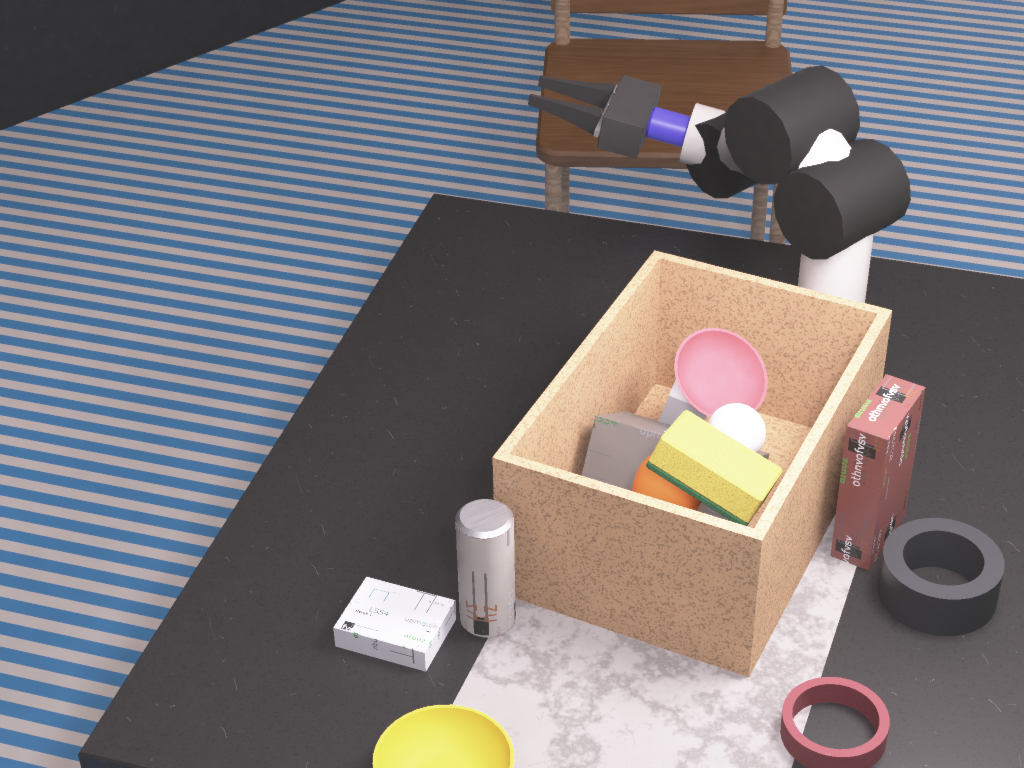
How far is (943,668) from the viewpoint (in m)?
1.639

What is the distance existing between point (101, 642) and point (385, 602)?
3.742 feet

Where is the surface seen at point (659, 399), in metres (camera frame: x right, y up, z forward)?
(0.162, -0.017, 1.959)

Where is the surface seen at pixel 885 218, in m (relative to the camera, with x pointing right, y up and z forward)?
(0.399, 0.177, 1.899)

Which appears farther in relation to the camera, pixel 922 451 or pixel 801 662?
pixel 922 451

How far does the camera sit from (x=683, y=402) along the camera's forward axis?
5.915ft

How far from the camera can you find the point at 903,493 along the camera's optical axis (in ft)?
5.790

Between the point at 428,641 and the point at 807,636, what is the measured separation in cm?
35.6

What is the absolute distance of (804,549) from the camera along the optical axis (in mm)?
1711

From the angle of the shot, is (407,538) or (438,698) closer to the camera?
(438,698)

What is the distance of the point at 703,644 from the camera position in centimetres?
163.6

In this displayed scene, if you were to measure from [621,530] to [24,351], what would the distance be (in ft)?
6.456

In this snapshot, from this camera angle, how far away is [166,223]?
362.9 cm

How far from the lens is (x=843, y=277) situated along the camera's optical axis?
6.336 feet

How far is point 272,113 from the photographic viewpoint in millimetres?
3989

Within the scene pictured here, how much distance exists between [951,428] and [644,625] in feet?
1.541
